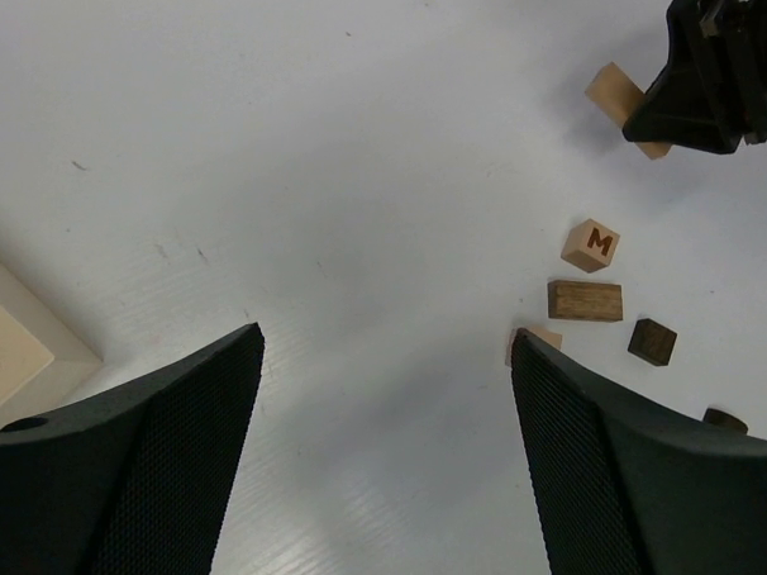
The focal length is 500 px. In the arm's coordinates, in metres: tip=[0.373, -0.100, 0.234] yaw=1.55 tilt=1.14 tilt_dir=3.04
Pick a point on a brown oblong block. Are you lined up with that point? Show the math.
Brown oblong block: pixel (585, 300)
Spot straight below the gripper: (343, 375)
Gap right in the image ≈ 0.190 m
Gap up in the image ≈ 0.063 m
Image right, in the arm's axes = (cos(yaw), sin(yaw)) = (cos(1.55), sin(1.55)) = (0.021, 1.000)
Image up, in the arm's axes = (-sin(yaw), cos(yaw)) = (-1.000, 0.021)
Move = gap right × image right + gap up × image up = 0.190 × (0.021, 1.000) + 0.063 × (-1.000, 0.021) = (-0.059, 0.191) m
Target = tip + move = (0.373, -0.100) + (-0.059, 0.191) = (0.314, 0.091) m
Length of the move = √((-0.059)² + 0.191²) = 0.200 m
Lined up (within 0.02 m)? 0.200 ≥ 0.02, so no
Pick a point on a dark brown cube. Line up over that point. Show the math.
Dark brown cube: pixel (653, 342)
Spot straight below the gripper: (343, 375)
Gap right in the image ≈ 0.250 m
Gap up in the image ≈ 0.032 m
Image right, in the arm's axes = (cos(yaw), sin(yaw)) = (cos(1.55), sin(1.55)) = (0.021, 1.000)
Image up, in the arm's axes = (-sin(yaw), cos(yaw)) = (-1.000, 0.021)
Move = gap right × image right + gap up × image up = 0.250 × (0.021, 1.000) + 0.032 × (-1.000, 0.021) = (-0.027, 0.251) m
Target = tip + move = (0.373, -0.100) + (-0.027, 0.251) = (0.346, 0.151) m
Length of the move = √((-0.027)² + 0.251²) = 0.252 m
Already lined up (within 0.02 m)? 0.252 ≥ 0.02, so no
